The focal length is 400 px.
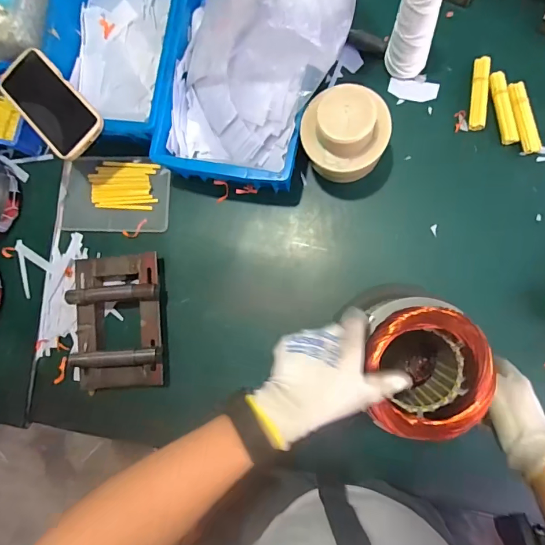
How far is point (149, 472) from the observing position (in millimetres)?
332

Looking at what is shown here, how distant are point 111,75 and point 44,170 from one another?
191 mm

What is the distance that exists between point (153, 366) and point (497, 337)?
50.2 centimetres

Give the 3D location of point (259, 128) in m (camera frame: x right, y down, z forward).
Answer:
(-0.018, -0.195, 0.557)

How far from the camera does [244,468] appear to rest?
1.119ft

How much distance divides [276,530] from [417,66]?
625 mm

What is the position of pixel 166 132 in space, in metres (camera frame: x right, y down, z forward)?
(-0.151, -0.198, 0.582)

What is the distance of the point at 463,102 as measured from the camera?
0.584 metres

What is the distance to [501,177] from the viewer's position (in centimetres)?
57.3

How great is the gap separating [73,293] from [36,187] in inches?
8.51

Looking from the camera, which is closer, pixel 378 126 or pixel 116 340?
pixel 378 126

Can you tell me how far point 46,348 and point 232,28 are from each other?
55.3 cm

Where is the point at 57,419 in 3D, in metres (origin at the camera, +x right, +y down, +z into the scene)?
(-0.348, 0.239, 0.644)

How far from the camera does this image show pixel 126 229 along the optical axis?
2.124ft

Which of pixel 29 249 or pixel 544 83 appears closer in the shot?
pixel 544 83

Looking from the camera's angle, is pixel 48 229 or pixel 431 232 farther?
pixel 48 229

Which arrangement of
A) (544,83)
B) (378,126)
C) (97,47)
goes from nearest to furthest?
(378,126) < (544,83) < (97,47)

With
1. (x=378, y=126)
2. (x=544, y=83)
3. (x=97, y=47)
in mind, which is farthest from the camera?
(x=97, y=47)

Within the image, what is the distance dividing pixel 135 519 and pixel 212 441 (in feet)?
0.269

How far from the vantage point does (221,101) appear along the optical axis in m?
0.574

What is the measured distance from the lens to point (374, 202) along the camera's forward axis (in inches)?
23.57

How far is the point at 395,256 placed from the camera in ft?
1.956

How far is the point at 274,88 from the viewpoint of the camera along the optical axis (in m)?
0.541
